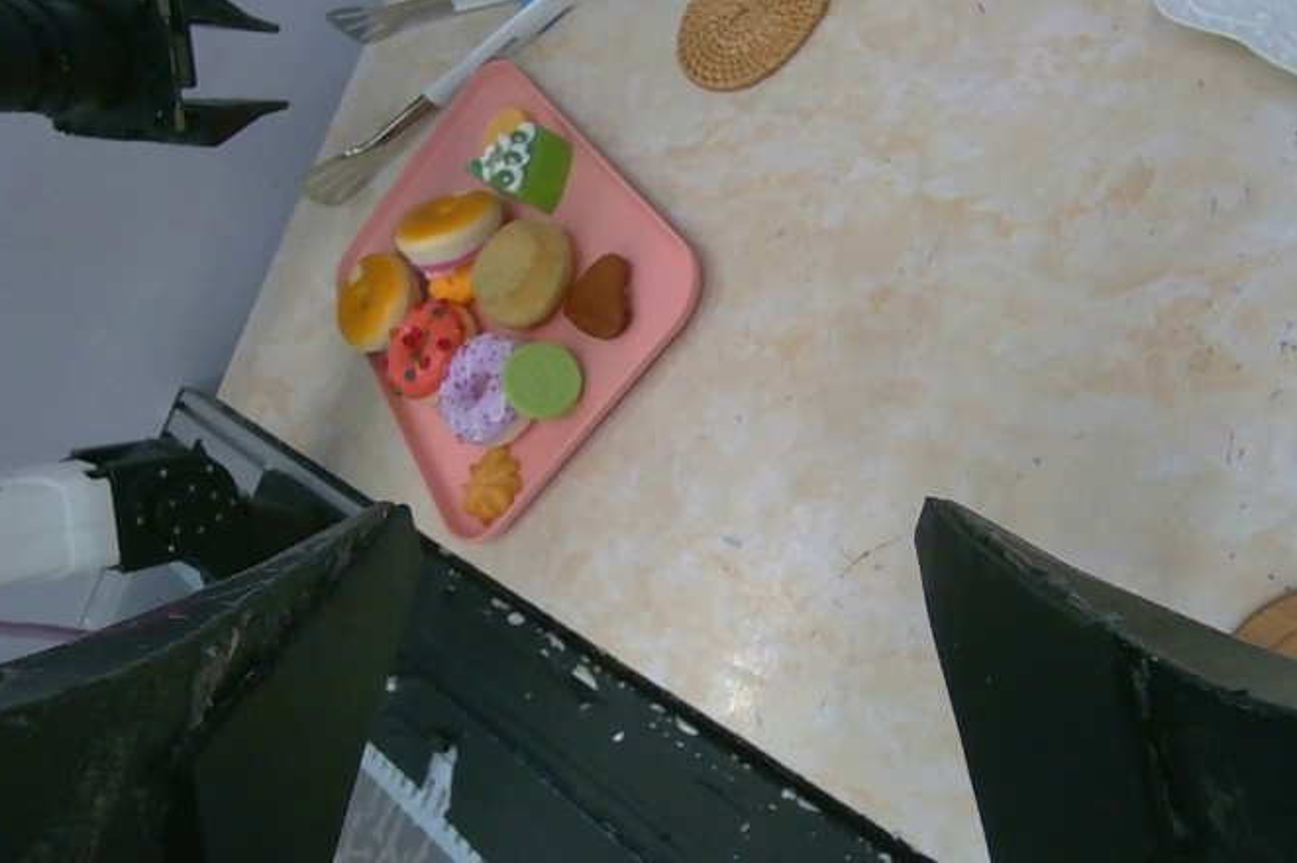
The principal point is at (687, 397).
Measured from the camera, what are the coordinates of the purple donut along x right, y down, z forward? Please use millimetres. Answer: (-117, 13, 481)
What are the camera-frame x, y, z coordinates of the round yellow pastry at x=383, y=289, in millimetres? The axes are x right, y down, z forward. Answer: (-205, -73, 571)
